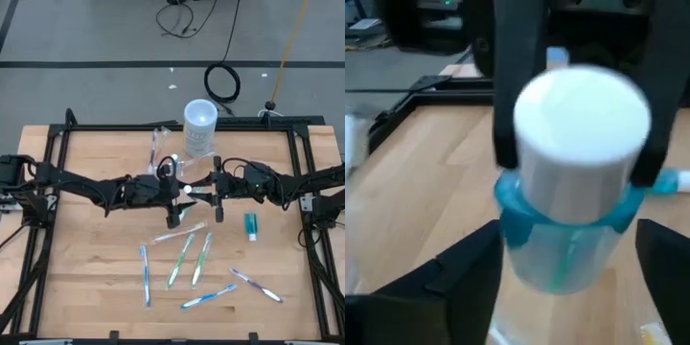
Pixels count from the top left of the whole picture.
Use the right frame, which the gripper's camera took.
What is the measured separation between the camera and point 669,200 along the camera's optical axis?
12.22 inches

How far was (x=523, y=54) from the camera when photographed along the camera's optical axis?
0.067 meters

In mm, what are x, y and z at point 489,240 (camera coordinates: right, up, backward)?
(-8, -19, -88)

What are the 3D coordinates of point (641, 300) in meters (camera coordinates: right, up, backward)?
(0.099, -0.102, -0.238)

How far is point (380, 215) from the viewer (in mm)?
361

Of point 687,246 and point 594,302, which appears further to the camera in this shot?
point 594,302

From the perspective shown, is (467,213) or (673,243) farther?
(467,213)

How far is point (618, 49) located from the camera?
12.8 centimetres

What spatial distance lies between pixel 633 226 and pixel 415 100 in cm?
42.5

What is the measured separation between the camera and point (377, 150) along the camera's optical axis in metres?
0.466

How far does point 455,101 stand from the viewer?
538 mm

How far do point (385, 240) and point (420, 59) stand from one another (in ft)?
10.908

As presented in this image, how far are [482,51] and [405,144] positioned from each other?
382 mm

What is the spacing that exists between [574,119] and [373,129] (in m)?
0.486

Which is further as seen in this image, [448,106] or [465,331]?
[448,106]

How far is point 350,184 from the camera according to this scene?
0.413m

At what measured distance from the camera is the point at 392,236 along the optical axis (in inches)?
13.16

